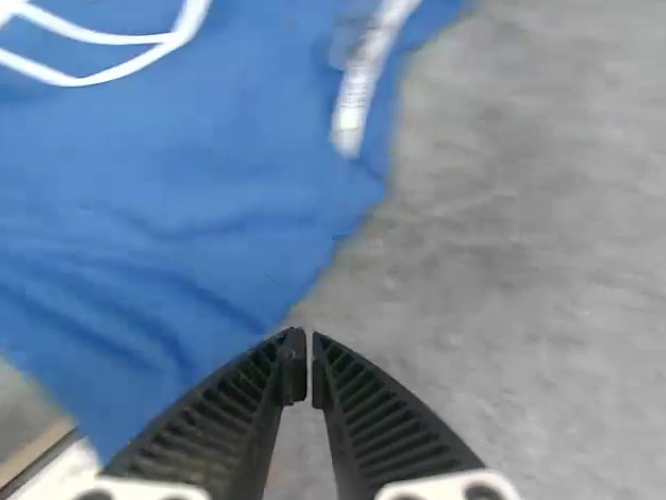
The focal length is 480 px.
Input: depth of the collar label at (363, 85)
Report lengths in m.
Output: about 0.209 meters
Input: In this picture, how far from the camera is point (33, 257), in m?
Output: about 0.198 meters
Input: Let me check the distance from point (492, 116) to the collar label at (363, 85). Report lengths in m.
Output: about 0.063 meters
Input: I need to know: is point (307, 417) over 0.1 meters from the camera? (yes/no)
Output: yes
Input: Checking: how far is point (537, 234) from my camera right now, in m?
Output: about 0.233 meters
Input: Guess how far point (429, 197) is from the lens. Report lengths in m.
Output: about 0.221 meters
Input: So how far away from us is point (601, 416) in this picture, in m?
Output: about 0.255 meters
